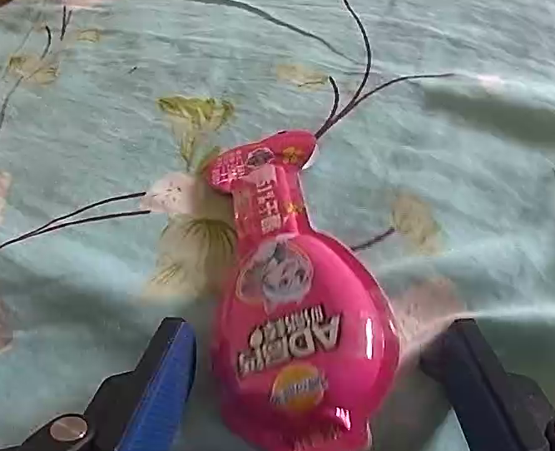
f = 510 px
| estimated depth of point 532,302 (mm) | 120 |
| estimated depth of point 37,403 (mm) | 126 |
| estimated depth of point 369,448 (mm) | 106 |
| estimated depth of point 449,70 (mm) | 175 |
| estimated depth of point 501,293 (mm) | 124 |
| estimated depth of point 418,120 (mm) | 163 |
